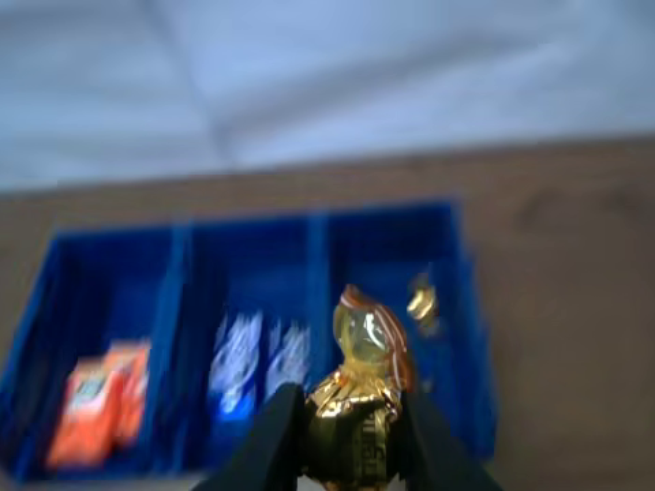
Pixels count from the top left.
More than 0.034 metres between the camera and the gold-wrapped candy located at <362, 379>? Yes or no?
Yes

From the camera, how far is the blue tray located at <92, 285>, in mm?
363 millimetres

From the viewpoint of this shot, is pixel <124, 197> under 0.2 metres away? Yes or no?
No

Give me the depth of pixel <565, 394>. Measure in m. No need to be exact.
0.31 metres

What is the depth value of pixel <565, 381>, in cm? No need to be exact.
31 centimetres

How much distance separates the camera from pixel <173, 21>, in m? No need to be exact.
0.32 metres

